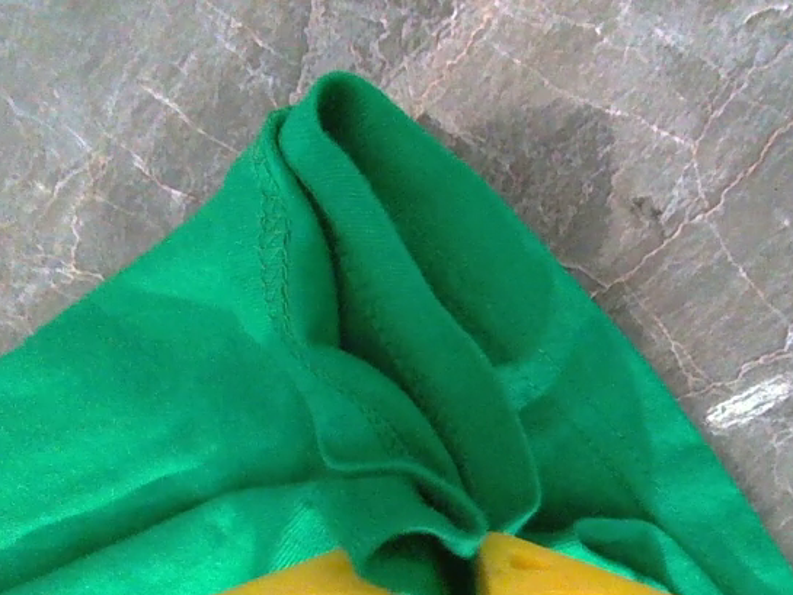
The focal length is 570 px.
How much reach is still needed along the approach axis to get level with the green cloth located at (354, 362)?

About 26 mm

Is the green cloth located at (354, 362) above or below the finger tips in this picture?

Above

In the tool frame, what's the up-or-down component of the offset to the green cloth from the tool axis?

22 mm up

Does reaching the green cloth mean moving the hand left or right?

Left

